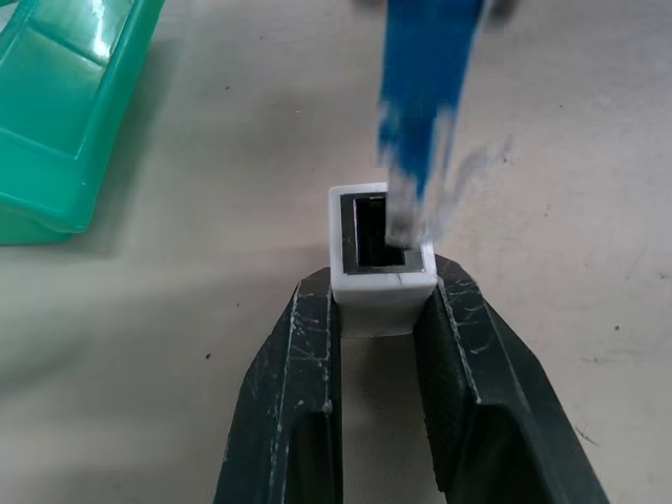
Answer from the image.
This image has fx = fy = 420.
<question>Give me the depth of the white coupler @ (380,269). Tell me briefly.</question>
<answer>About 7.5 cm from the camera.</answer>
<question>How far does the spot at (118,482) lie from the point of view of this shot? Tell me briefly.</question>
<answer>Roughly 8.8 cm.</answer>
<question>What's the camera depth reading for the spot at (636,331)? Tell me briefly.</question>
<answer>8.9 cm.</answer>
